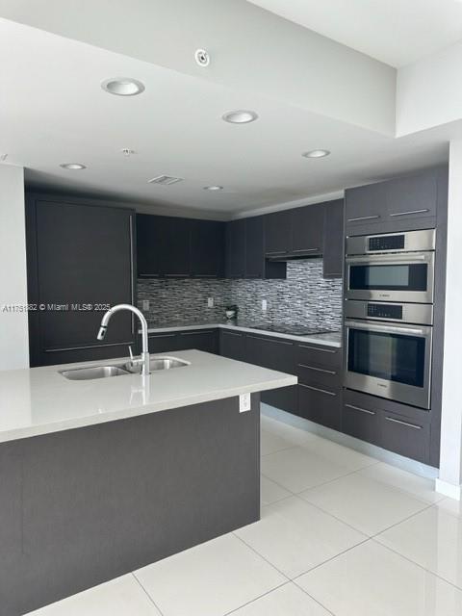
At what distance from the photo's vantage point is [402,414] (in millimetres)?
3166

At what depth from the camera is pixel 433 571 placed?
2088 mm

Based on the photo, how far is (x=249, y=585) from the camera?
199 centimetres

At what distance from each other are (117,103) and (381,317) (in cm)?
238

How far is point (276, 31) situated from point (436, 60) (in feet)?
3.24

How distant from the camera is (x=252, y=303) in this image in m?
5.60

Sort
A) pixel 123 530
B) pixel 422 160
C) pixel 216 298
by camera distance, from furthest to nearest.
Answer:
pixel 216 298
pixel 422 160
pixel 123 530

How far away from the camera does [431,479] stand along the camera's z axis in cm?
304

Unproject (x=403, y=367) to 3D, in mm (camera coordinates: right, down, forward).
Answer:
(1299, 445, 3158)

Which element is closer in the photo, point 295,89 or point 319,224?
point 295,89

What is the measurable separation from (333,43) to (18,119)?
5.75ft

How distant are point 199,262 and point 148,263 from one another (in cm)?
71

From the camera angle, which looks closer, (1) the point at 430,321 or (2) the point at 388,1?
(2) the point at 388,1

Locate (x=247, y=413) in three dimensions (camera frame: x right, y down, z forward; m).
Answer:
(0.10, 0.63, 2.51)

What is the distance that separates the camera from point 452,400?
2.79 meters

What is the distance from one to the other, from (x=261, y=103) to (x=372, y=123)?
2.60 feet

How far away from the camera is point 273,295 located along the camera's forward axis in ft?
17.3

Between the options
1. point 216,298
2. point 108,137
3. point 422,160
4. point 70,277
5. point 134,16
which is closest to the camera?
point 134,16

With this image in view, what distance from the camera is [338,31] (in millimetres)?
2121

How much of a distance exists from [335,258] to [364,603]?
2.82 meters

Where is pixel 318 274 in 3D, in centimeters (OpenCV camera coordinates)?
(96, -37, 465)

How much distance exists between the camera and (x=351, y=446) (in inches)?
144

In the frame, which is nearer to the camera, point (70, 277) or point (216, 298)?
point (70, 277)
